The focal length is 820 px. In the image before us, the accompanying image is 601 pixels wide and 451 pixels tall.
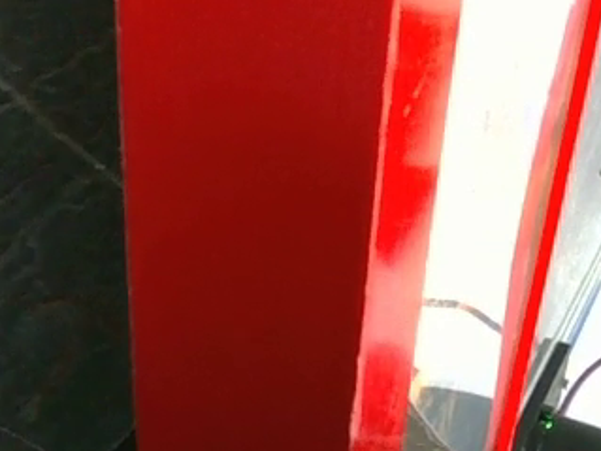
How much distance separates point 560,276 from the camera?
0.57m

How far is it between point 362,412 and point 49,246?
0.06m

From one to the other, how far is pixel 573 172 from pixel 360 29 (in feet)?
1.58

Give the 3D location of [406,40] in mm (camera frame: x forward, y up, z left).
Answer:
(63, 14, -8)

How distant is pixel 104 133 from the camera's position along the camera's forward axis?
0.12m

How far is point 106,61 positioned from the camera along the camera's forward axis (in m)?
0.12

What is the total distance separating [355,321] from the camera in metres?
0.07

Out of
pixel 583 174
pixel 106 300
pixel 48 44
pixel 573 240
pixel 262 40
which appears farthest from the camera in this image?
pixel 573 240

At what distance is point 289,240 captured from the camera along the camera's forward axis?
66 millimetres

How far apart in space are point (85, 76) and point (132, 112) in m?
0.06

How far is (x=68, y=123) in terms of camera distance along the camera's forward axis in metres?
0.12

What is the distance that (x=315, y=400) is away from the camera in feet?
0.23

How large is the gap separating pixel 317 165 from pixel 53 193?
0.06 meters

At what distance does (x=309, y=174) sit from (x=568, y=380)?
0.73 metres

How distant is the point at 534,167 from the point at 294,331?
0.30 m

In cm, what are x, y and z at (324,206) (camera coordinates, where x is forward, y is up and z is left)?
(6.4, 0.1, -0.2)

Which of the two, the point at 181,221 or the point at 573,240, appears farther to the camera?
the point at 573,240

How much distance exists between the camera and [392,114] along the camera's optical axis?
0.06m

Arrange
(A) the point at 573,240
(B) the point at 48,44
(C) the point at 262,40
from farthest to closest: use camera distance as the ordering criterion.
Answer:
(A) the point at 573,240, (B) the point at 48,44, (C) the point at 262,40

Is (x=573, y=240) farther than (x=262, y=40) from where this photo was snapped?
Yes

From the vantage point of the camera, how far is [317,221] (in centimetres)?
6.5

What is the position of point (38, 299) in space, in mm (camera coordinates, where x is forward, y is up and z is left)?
(118, -11, 38)

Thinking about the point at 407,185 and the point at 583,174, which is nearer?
the point at 407,185
